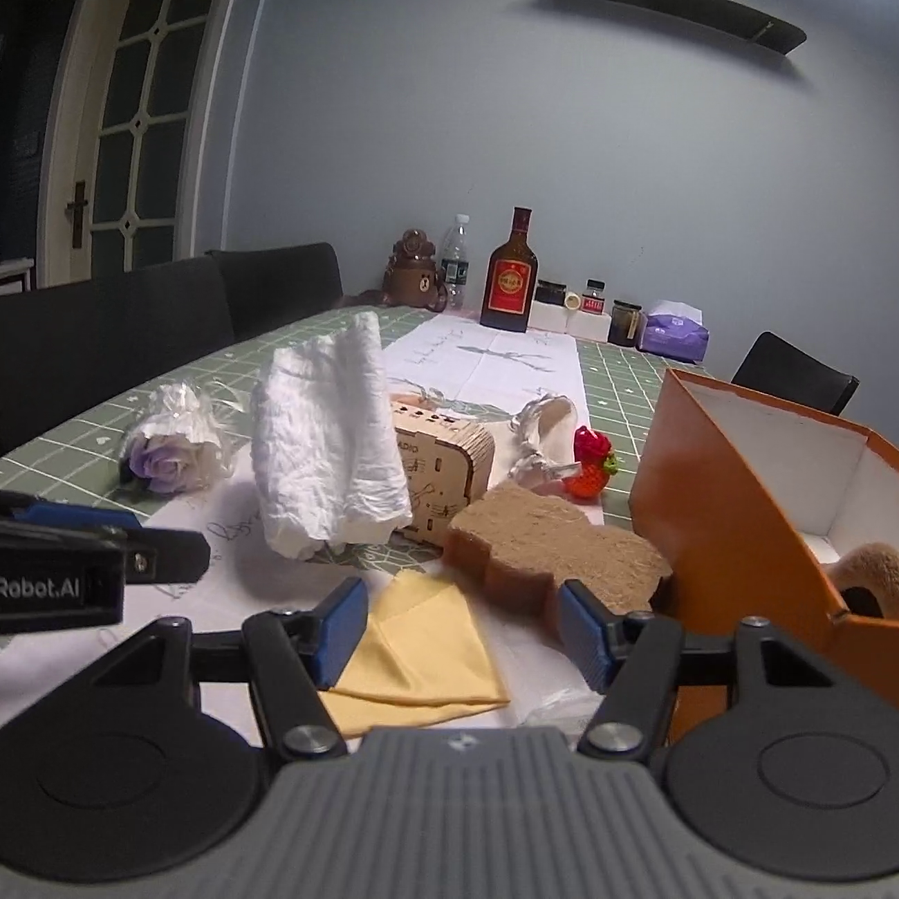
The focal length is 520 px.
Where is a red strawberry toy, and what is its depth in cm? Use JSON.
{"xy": [590, 465], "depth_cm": 37.7}
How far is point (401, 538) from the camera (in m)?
0.31
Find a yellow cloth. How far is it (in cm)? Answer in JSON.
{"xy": [418, 644], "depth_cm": 23.4}
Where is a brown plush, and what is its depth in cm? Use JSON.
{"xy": [879, 567], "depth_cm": 16.6}
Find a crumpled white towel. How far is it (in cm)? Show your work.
Pixel: (328, 442)
Edge pixels: (251, 450), (394, 424)
Apparent size = √((394 − 251)² + (450 − 424)²) = 145 px
True size ≈ 7.7 cm
Distance from the camera = focal length × true size / apparent size = 520 × 7.7 / 145 = 27.6 cm
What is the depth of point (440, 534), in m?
0.30
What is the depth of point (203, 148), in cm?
105.4
